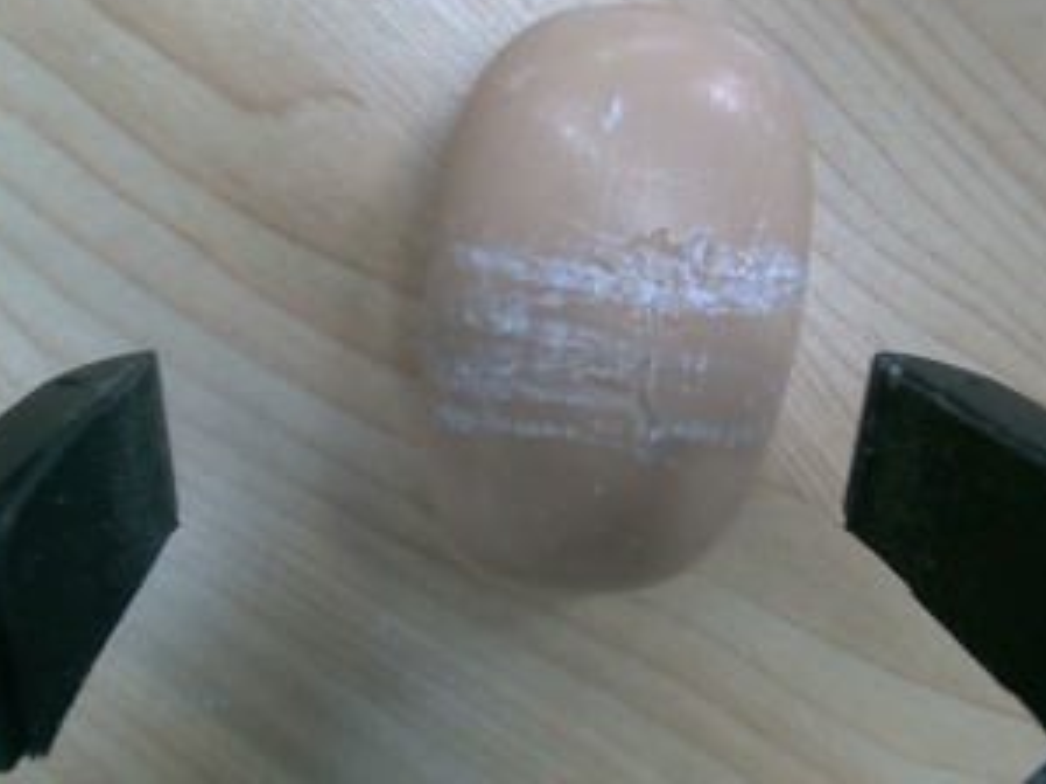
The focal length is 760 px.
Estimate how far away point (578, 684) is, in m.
0.151
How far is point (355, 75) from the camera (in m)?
0.123
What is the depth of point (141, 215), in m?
0.126
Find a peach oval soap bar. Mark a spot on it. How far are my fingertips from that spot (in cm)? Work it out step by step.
Where the fingertips would meet: at (527, 407), depth ≈ 11.2 cm
Peach oval soap bar: at (617, 295), depth ≈ 10.7 cm
Forward = object depth - fingertip depth = 10.7 - 11.2 = -0.5 cm
Right of the fingertips ≈ 1.2 cm
Down from the fingertips ≈ -1.6 cm
Straight-line distance = √(forward² + right² + down²) = √((-0.5)² + 1.2² + (-1.6)²) = 2.1 cm
